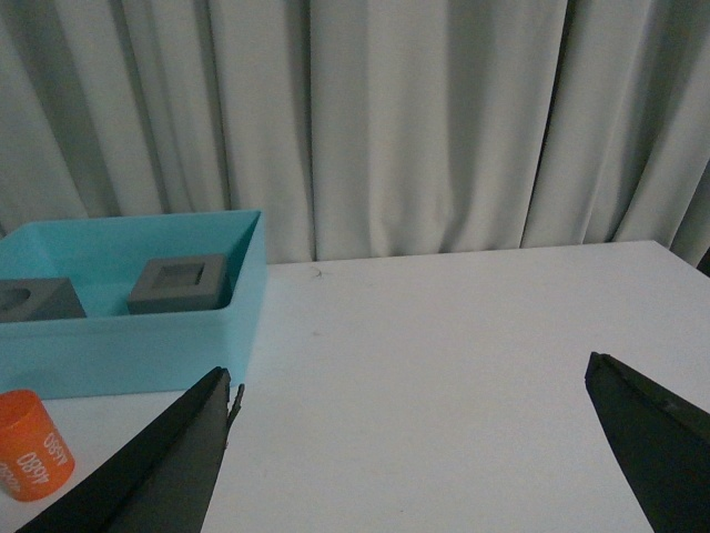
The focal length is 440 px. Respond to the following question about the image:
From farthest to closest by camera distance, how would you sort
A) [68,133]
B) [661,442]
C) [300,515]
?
1. [68,133]
2. [300,515]
3. [661,442]

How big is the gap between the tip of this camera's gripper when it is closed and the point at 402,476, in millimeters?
309

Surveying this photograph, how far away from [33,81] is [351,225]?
43.0cm

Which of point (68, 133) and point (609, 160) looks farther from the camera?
point (609, 160)

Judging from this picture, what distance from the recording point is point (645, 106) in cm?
59.9

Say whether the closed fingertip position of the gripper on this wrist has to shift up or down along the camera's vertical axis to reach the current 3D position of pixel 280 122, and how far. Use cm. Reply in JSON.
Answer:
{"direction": "up", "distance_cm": 21.3}

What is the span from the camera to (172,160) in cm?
57.4

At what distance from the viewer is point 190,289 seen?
1.532 ft

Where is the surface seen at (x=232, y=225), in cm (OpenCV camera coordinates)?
(-16.9, -6.3, 60.4)

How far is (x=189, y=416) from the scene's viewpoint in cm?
8.0

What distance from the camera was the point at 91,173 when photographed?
597mm

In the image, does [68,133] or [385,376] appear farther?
[68,133]

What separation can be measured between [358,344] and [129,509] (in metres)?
0.454

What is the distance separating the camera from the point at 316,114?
551mm

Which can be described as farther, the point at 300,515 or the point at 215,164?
the point at 215,164

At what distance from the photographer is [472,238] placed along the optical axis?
681mm

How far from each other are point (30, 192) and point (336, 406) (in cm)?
49.9

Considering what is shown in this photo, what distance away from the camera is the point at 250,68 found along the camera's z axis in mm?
520

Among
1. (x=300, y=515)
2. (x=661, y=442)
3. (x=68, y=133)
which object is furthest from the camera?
(x=68, y=133)

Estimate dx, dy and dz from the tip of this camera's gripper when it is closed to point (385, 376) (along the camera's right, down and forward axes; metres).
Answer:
(0.024, 0.089, 0.368)

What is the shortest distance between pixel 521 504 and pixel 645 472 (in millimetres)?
308

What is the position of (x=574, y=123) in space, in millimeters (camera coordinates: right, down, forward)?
(286, -194, 575)

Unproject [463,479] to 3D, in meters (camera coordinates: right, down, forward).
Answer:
(0.089, 0.172, 0.365)

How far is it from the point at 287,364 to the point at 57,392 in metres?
0.232

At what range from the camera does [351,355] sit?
0.497 m

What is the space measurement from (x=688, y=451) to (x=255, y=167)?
573mm

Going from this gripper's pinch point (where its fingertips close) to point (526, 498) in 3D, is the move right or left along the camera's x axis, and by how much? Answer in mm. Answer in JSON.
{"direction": "right", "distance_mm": 128}
